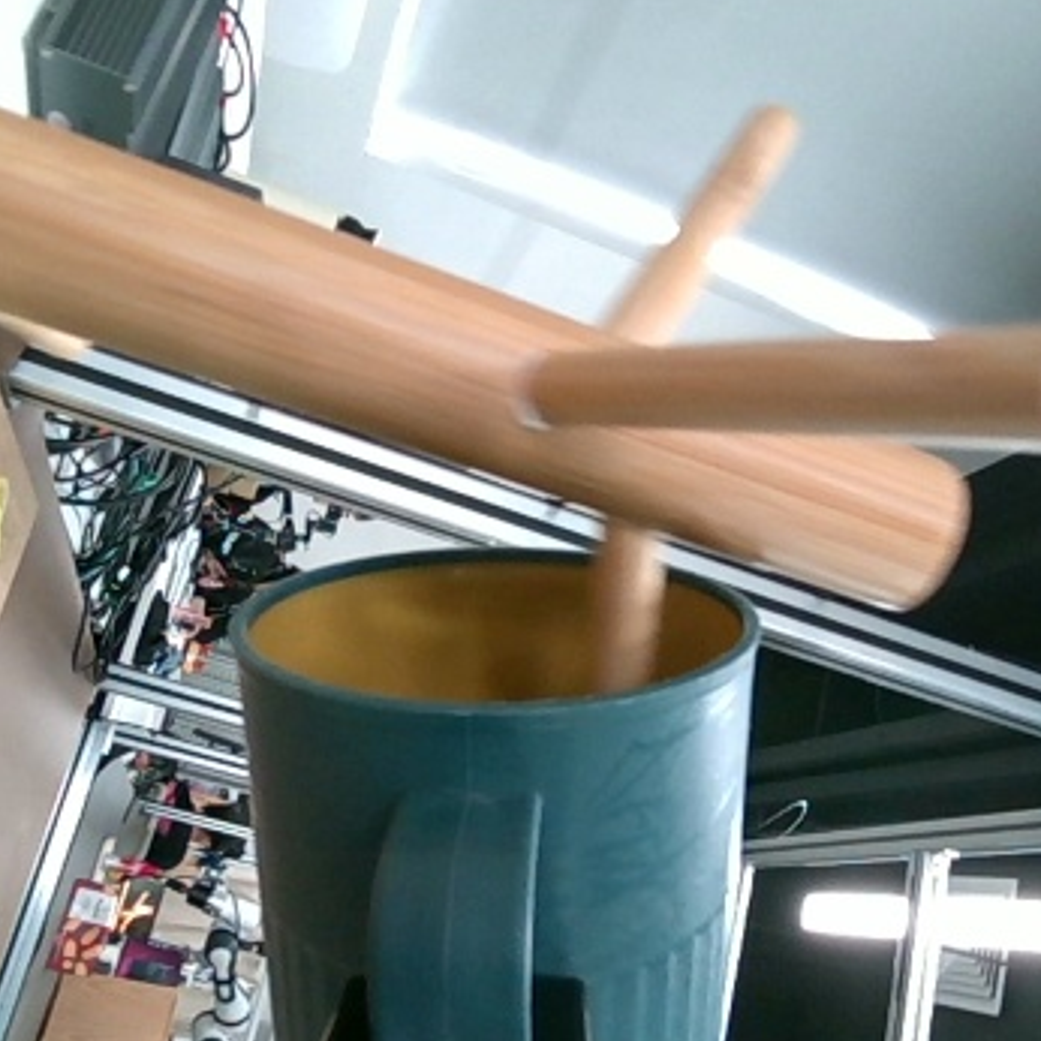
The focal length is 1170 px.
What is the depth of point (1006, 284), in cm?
309.8
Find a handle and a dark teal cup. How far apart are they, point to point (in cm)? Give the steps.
Handle: pixel (449, 973), depth ≈ 12.1 cm
Dark teal cup: pixel (476, 828), depth ≈ 13.0 cm
Difference across the image ≈ 1.3 cm
Depth difference = 13.0 − 12.1 = 0.9 cm
Total distance = √(difference across the image² + depth difference²) = √(1.3² + 0.9²) = 1.6 cm
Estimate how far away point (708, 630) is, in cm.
18.4
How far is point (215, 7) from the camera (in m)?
0.775
